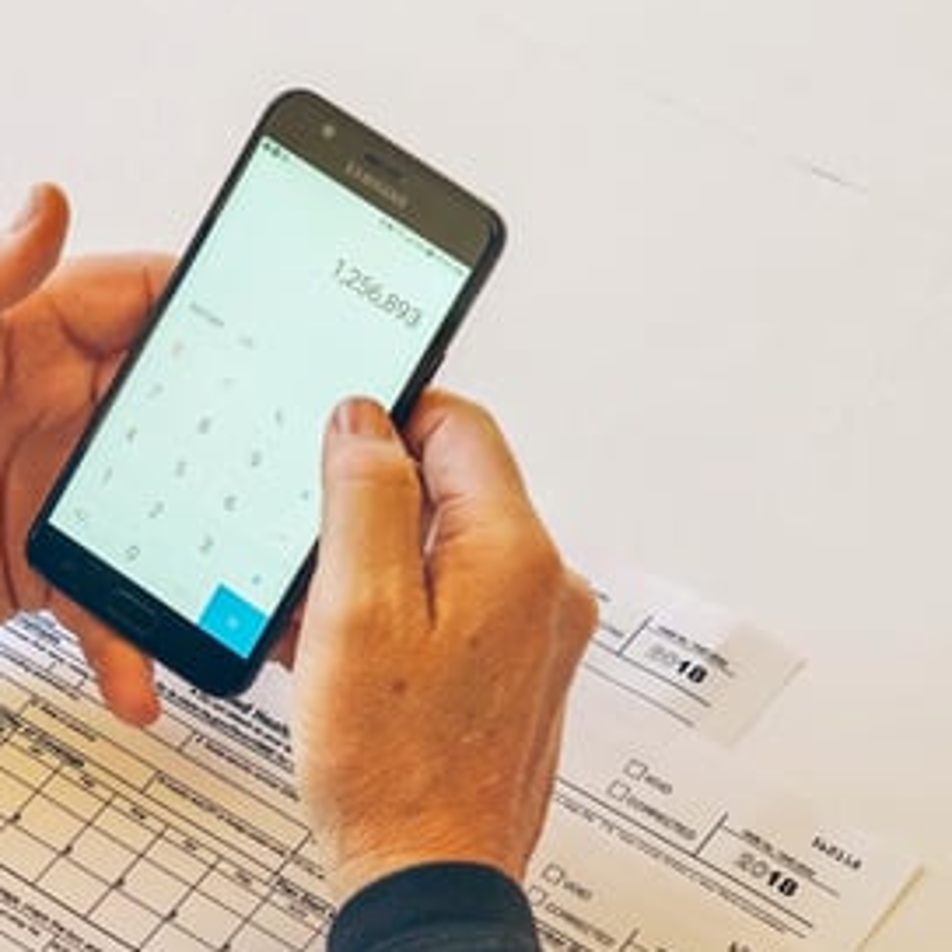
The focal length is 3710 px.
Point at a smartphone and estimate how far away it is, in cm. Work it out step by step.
Location: (260, 390)
Edges: (127, 635), (393, 145)
Span in the image = √((393 - 127)² + (635 - 145)²) = 558 px
Physical span ≈ 13.3 cm
Depth = focal length × physical span / span in the image = 3710 × 13.3 / 558 = 88.4 cm
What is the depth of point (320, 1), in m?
1.043
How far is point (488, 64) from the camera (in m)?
1.028
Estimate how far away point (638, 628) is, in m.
0.913
